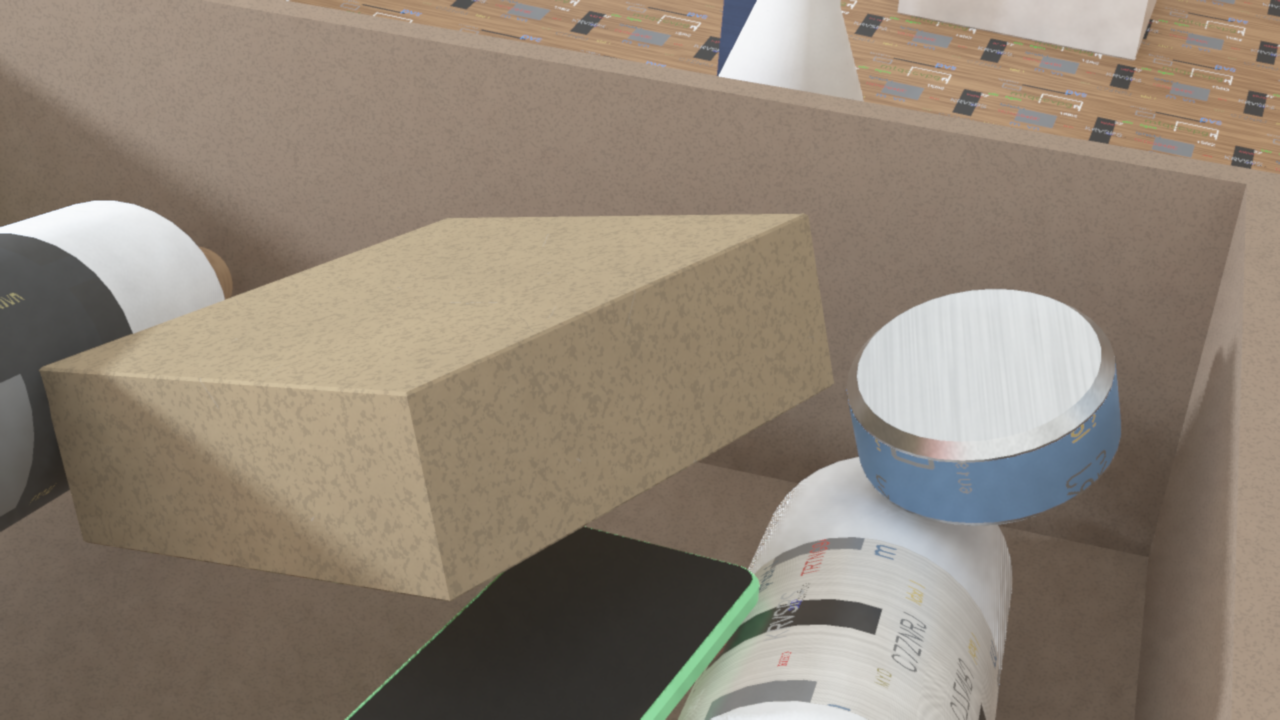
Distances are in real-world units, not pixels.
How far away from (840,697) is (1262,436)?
0.499 feet

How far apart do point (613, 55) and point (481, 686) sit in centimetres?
256.8

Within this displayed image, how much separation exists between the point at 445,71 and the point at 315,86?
0.055 meters

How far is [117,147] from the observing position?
816 mm

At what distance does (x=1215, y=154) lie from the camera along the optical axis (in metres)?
2.894

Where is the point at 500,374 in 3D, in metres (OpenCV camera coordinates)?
(-0.035, 0.004, 0.511)

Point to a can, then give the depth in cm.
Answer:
(985,407), 62.1 cm

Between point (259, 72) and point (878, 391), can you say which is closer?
point (878, 391)

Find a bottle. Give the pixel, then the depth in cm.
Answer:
[864,614], 56.3 cm

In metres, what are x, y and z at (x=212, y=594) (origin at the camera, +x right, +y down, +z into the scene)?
(-0.157, 0.086, 0.737)

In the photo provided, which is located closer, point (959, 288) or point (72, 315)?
point (72, 315)

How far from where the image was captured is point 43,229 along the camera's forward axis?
0.661 metres

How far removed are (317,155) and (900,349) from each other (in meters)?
0.265

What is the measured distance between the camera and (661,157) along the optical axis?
753 mm

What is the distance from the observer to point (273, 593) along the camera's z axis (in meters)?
0.740

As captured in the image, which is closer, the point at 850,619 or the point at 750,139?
the point at 850,619

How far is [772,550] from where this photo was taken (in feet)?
2.087

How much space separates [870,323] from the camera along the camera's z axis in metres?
0.768

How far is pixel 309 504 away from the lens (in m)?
0.524
